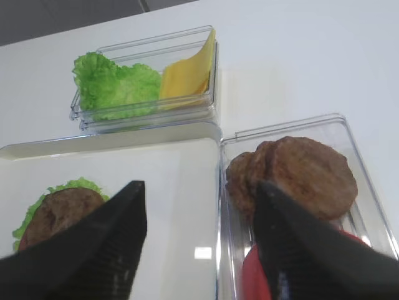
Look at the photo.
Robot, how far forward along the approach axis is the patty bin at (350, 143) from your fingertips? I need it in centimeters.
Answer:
roughly 18.1 centimeters
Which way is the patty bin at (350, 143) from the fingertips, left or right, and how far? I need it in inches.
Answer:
right: 6.0 inches
